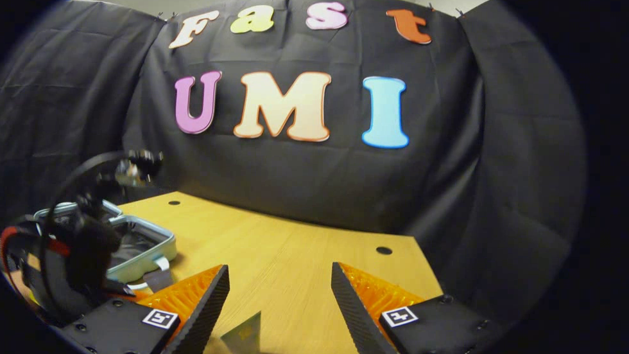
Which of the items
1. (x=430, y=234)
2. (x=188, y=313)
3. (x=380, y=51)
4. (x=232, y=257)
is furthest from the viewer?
(x=430, y=234)

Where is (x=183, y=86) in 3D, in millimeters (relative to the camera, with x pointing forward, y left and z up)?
(723, 593, 493)

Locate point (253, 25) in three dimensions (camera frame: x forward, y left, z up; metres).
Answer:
(0.677, 0.245, 0.820)

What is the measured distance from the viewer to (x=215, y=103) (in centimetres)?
73.5

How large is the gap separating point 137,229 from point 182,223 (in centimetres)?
18.7

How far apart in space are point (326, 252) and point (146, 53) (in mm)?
1537

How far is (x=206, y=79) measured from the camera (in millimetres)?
701

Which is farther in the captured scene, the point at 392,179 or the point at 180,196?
the point at 180,196

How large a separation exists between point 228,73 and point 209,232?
0.728 metres

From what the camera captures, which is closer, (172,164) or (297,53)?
(297,53)

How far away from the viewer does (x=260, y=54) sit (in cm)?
69.6

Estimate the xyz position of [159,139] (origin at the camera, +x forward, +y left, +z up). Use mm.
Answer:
(786, 764, 217)

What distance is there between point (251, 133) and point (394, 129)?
21.13 inches

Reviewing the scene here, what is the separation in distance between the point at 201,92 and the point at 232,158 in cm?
37.9

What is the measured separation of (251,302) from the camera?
0.319 metres

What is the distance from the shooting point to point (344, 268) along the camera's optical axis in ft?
0.455

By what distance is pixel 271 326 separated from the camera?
0.263 m

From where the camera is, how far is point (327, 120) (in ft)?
2.338

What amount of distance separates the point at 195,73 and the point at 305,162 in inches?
28.03

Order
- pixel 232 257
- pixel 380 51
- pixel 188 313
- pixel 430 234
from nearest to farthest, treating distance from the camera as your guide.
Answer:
pixel 188 313 → pixel 232 257 → pixel 380 51 → pixel 430 234

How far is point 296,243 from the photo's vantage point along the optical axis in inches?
23.28

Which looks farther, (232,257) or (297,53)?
(297,53)

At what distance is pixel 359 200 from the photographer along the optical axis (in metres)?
0.739
